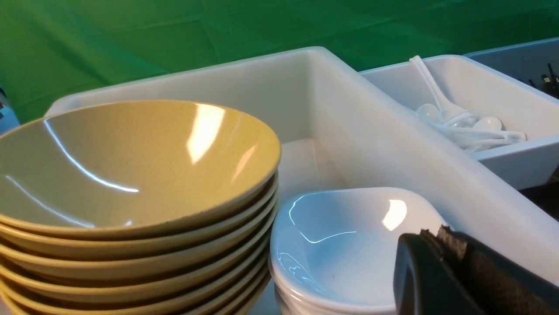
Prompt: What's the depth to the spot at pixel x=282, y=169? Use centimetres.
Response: 64.7 centimetres.

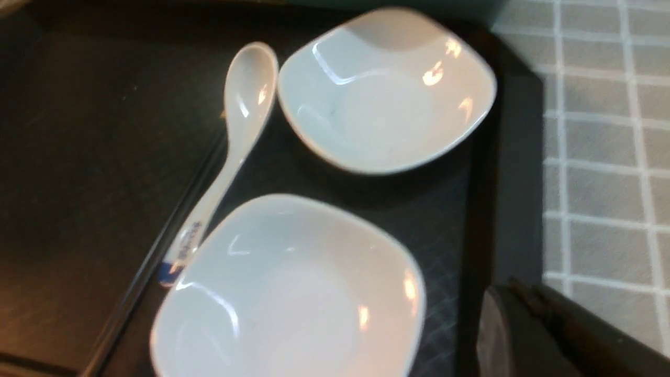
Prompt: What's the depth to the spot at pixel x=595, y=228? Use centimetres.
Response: 29.6 centimetres.

